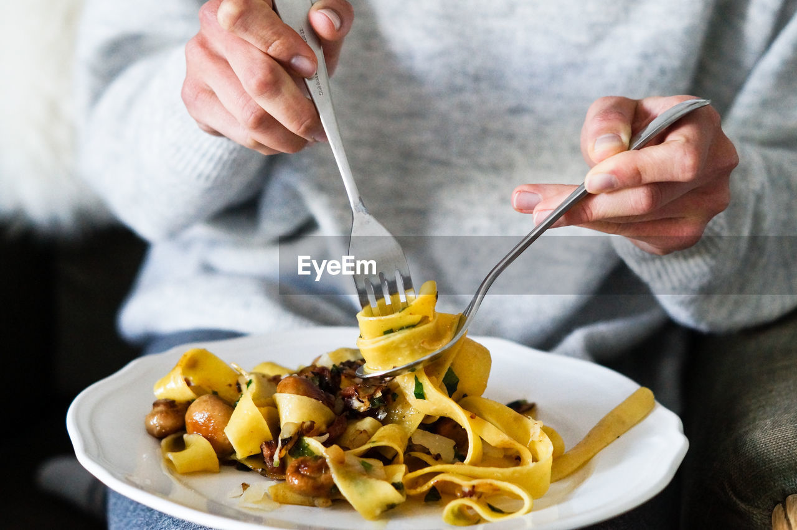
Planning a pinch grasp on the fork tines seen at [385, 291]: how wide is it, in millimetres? Around 26 millimetres
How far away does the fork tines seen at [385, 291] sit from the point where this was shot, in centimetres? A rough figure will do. Around 45 centimetres
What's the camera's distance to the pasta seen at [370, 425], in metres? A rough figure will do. Around 0.43 metres
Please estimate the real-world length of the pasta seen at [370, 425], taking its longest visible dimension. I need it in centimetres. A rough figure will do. Around 20 centimetres
